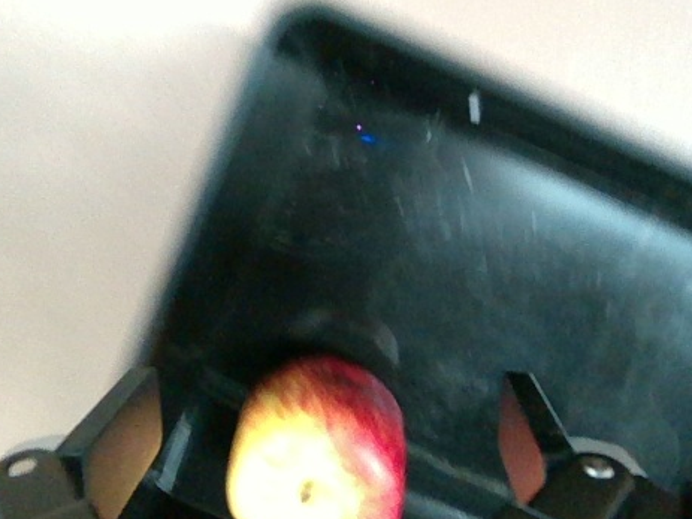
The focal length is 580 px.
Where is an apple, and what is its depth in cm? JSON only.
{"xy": [317, 456], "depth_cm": 20.3}
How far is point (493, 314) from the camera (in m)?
0.263
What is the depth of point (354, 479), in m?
0.204
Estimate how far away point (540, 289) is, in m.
0.261
